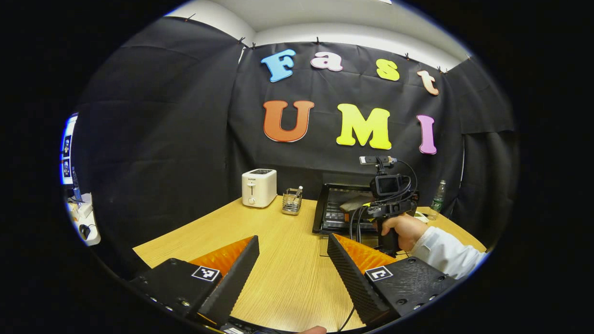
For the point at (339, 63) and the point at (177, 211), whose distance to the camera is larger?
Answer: the point at (339, 63)
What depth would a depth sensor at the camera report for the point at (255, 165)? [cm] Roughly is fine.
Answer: about 91 cm
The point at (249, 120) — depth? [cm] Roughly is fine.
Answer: about 90 cm
